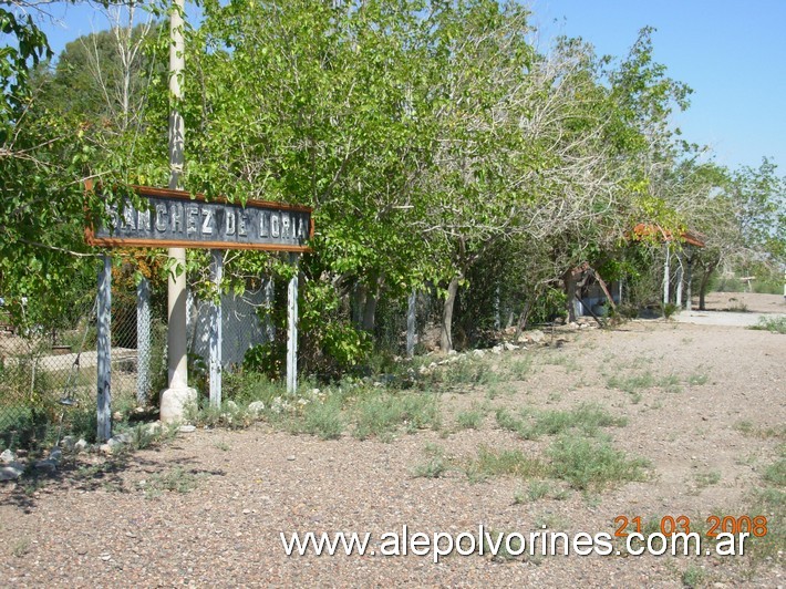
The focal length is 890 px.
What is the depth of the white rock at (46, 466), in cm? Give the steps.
Edge pixels: (32, 465), (57, 465)
Actual size ≈ 20.6 cm
Size in the image = 57 − 32 = 25 px
Depth = focal length × actual size ÷ size in the image = 890 × 20.6 ÷ 25 = 733.4 cm
